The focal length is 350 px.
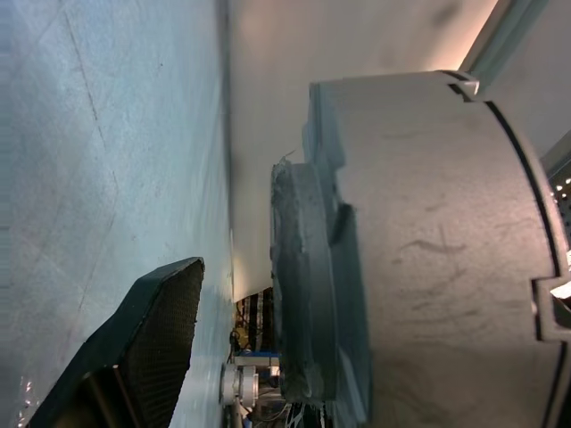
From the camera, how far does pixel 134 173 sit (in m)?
0.180

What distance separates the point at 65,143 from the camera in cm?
11.5

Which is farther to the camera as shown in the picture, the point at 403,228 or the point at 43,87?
the point at 43,87

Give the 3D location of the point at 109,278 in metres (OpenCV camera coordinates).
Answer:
(-0.077, 0.027, 0.152)

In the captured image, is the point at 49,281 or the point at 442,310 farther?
the point at 49,281

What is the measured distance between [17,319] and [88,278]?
39mm

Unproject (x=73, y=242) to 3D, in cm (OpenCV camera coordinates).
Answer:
(-7.5, 0.9, 12.3)

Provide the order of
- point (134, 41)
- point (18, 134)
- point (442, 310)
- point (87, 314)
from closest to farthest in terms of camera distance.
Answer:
1. point (442, 310)
2. point (18, 134)
3. point (87, 314)
4. point (134, 41)

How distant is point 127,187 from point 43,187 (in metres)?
0.067

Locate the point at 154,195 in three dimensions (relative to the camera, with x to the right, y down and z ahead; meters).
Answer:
(-0.081, -0.013, 0.217)

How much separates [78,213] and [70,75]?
4.7 centimetres

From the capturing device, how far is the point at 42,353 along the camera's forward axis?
106 millimetres

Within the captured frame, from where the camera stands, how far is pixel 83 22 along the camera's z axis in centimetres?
12.0

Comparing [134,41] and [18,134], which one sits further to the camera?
[134,41]

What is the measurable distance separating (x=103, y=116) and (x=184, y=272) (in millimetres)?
89

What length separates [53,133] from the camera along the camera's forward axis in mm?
108

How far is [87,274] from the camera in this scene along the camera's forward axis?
0.133m

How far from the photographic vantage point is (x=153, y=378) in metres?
0.070

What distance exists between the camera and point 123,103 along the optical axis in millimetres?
161

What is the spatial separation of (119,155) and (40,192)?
0.200 ft

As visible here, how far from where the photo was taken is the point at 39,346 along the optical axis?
10.5cm

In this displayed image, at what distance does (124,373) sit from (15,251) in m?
0.059

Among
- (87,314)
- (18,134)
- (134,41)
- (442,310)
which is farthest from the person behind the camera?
(134,41)
